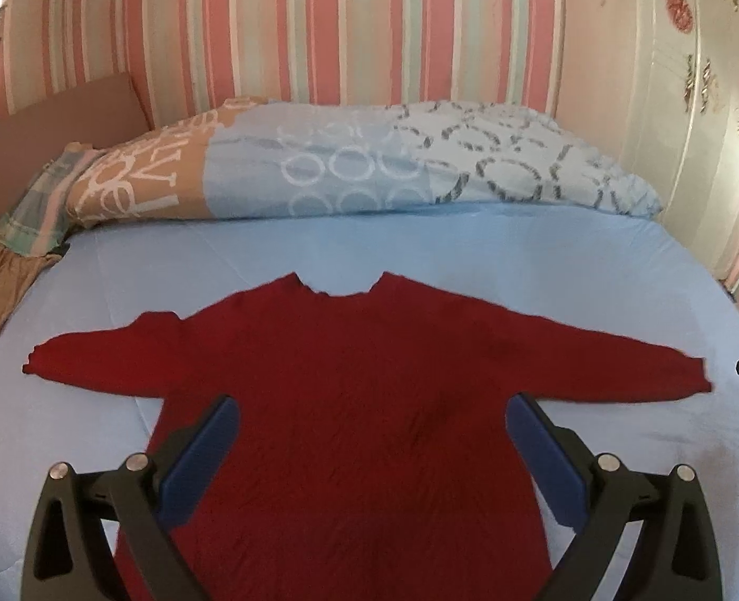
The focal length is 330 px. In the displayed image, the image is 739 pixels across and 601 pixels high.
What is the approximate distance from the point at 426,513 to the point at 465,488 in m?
0.044

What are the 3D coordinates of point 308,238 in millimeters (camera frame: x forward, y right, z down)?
(603, -117, -117)

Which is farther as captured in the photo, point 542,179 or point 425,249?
point 542,179

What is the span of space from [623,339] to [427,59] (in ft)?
4.710

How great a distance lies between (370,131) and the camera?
71.9 centimetres

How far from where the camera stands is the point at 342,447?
29.6 centimetres

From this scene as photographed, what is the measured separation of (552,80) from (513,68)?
0.224 metres

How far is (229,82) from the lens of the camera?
4.048 feet

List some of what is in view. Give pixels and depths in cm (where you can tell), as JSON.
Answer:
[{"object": "plain red sweater", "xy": [366, 390], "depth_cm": 34.4}, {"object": "ring-patterned duvet", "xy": [371, 163]}, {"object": "light blue sheet", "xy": [424, 248], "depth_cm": 57.1}]

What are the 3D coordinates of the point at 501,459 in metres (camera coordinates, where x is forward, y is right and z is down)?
(0.274, 0.130, 0.157)

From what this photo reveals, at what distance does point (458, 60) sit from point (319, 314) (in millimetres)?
1455

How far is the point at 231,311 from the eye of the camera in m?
0.442

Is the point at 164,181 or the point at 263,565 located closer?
the point at 263,565

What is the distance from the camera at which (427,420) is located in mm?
315

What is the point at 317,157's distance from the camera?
24.92 inches

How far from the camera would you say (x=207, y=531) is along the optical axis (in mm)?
210

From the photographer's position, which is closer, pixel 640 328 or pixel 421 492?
pixel 421 492

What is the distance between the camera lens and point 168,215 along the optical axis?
2.167ft
